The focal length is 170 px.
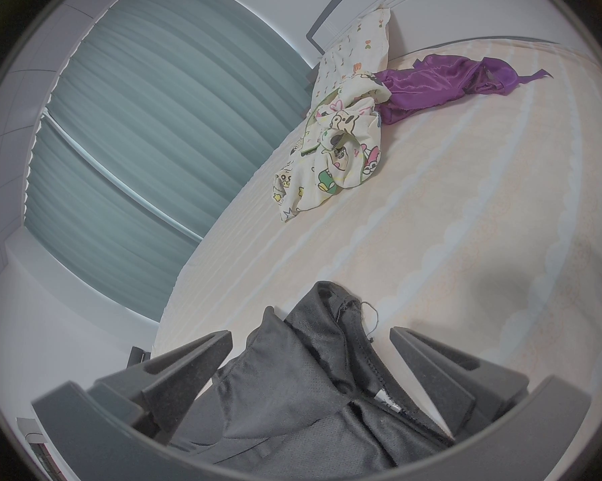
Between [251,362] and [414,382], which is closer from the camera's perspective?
[414,382]

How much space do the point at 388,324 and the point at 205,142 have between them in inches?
63.43

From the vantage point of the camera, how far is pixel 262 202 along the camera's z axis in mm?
542

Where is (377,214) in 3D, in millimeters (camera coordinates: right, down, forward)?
(83, -29, 179)

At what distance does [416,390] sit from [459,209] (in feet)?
0.464

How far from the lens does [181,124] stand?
3.474 ft

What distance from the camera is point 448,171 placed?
0.450 ft

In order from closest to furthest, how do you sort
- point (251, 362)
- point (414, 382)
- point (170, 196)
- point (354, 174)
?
1. point (414, 382)
2. point (251, 362)
3. point (354, 174)
4. point (170, 196)

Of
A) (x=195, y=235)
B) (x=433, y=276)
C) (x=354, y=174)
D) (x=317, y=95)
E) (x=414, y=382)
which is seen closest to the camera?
(x=414, y=382)

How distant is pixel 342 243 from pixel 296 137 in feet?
2.735

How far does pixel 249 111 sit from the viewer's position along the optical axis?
1.180m

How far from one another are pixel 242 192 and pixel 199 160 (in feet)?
2.110

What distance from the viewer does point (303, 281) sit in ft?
0.666

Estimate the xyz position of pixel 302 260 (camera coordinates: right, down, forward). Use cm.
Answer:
(0.2, 2.7, 22.7)

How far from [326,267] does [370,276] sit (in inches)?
2.18

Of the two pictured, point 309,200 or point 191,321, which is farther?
point 191,321

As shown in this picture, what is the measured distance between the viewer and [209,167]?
130.3cm

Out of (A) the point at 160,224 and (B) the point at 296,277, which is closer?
(B) the point at 296,277

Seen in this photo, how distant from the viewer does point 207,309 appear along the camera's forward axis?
1.268ft

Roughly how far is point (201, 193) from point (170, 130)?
0.594 m

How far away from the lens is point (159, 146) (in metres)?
1.077

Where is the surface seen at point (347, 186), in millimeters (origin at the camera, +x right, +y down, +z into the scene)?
(66, -77, 239)

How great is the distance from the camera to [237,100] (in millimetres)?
1109
